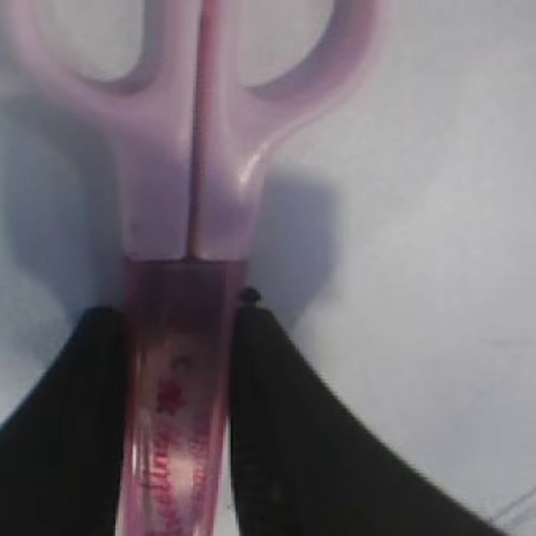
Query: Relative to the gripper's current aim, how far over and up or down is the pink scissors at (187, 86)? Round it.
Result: Right 0 cm, up 4 cm.
